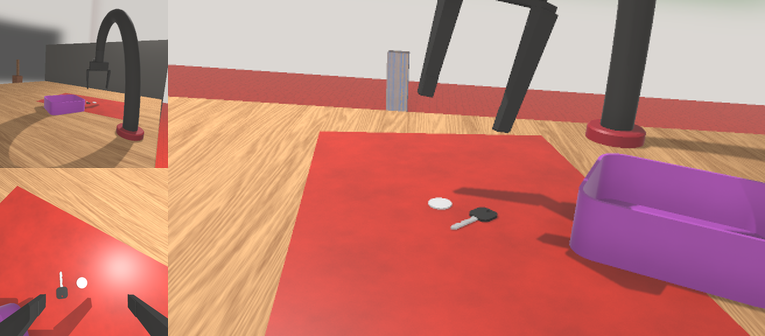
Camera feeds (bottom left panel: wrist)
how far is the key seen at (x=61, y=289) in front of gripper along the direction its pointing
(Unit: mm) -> 87 millimeters
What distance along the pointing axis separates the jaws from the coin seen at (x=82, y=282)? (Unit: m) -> 0.094 meters
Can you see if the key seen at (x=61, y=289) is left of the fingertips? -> yep
